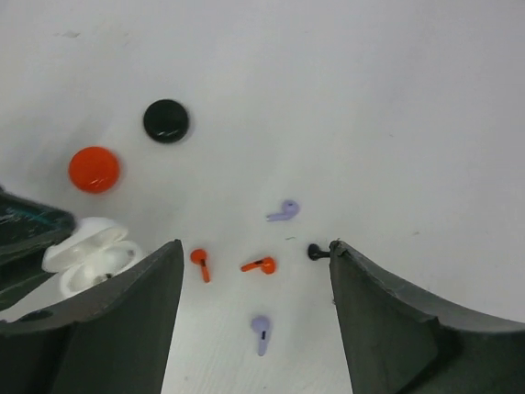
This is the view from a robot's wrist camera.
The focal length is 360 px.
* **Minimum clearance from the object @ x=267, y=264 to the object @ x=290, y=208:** 0.037 meters
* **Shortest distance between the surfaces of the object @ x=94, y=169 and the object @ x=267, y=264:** 0.153 meters
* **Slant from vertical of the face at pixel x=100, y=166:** 84°
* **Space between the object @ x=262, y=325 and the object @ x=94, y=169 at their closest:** 0.190 meters
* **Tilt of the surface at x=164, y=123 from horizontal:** 2°
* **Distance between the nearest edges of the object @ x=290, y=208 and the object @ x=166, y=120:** 0.120 meters
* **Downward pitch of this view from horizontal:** 73°
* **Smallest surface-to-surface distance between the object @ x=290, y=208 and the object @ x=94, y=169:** 0.155 meters
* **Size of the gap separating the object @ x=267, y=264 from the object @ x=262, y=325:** 0.039 meters
